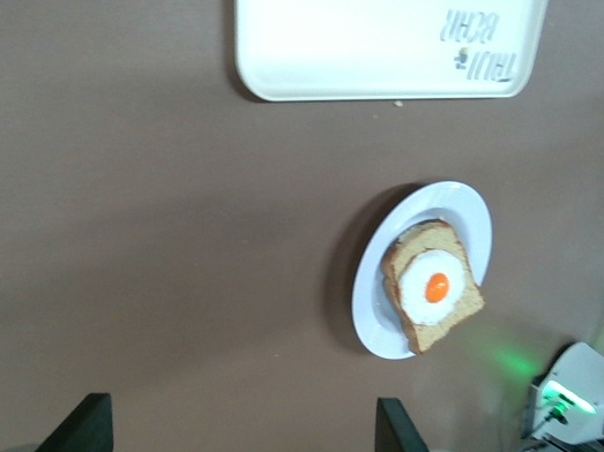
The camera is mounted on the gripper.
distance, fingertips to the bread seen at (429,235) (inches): 15.8
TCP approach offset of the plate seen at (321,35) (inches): 9.4
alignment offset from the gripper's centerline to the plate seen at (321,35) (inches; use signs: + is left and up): -2.0, 9.0
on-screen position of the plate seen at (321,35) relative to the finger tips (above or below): above
